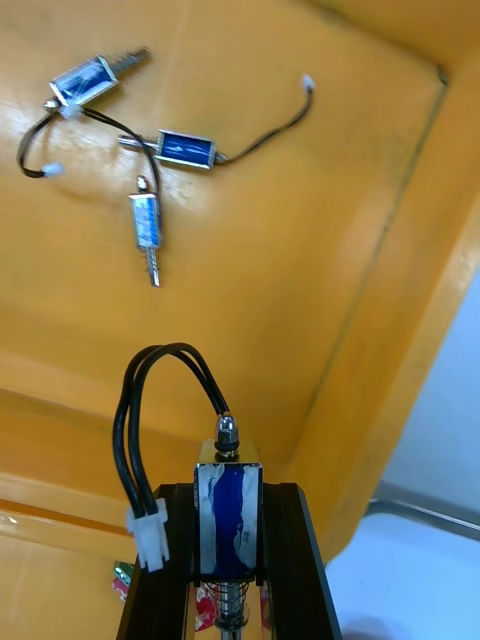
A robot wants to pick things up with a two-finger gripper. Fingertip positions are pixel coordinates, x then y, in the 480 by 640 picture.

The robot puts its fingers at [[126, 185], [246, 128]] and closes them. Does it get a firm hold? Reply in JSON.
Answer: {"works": false, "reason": "blocked"}

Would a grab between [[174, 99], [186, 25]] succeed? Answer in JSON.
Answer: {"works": false, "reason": "misses"}

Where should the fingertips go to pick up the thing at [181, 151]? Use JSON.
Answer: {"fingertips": [[182, 187], [192, 117]]}

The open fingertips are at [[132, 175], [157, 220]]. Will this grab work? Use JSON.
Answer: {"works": false, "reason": "finger_hits_object"}

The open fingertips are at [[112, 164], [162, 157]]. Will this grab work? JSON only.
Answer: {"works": false, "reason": "misses"}

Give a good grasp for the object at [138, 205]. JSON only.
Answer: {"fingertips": [[122, 244], [181, 237]]}

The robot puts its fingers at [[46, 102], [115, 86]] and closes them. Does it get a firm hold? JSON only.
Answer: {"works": false, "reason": "too_narrow"}

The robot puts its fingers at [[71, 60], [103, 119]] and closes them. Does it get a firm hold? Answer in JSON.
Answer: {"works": true}

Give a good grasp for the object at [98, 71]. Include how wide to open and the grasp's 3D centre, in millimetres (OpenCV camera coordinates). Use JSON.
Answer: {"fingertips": [[59, 60], [101, 126]], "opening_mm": 38, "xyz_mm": [-81, -117, 210]}

